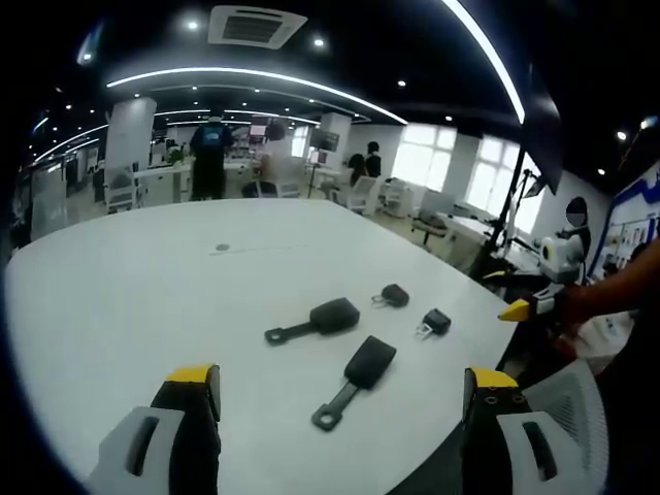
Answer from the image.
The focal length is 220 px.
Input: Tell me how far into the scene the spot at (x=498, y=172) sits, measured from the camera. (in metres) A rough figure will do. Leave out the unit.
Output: 3.6
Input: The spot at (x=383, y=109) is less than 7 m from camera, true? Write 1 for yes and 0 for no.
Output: 1
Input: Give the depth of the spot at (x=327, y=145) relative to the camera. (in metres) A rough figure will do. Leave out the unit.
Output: 4.7
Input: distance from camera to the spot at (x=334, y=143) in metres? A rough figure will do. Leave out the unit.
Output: 4.8
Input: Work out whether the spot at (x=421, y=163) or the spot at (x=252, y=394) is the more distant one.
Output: spot at (x=421, y=163)
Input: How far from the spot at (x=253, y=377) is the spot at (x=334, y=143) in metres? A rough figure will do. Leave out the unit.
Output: 5.6
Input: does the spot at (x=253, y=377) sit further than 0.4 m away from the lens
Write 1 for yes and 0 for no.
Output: 0
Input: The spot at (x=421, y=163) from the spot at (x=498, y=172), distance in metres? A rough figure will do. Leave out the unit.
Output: 2.1
